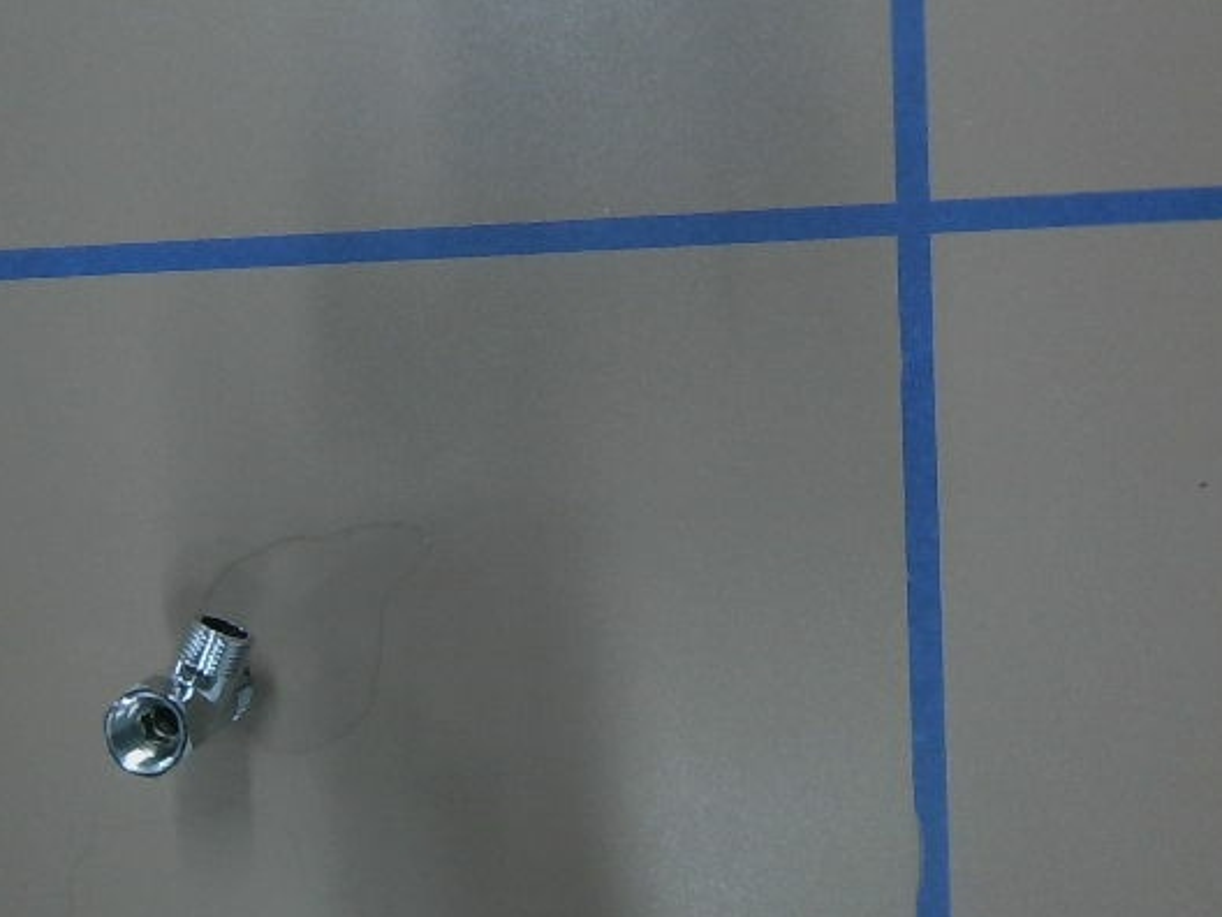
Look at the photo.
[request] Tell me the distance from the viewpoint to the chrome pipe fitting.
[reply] Approx. 29.9 centimetres.
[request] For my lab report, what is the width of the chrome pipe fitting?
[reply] Approx. 2.4 centimetres.
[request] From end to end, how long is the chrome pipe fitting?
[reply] Approx. 5.0 centimetres.
